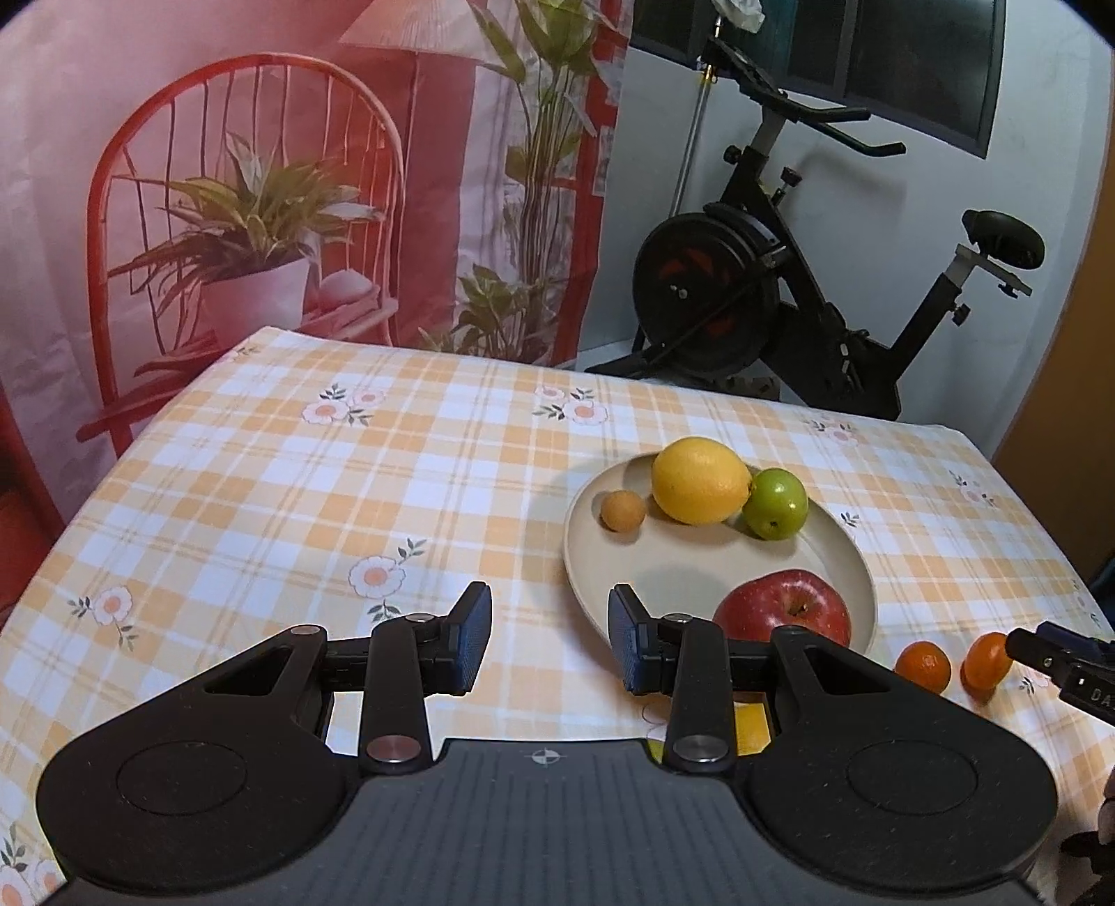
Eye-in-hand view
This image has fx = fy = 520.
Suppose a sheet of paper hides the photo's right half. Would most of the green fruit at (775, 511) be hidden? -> Yes
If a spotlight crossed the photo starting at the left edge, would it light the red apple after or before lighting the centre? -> After
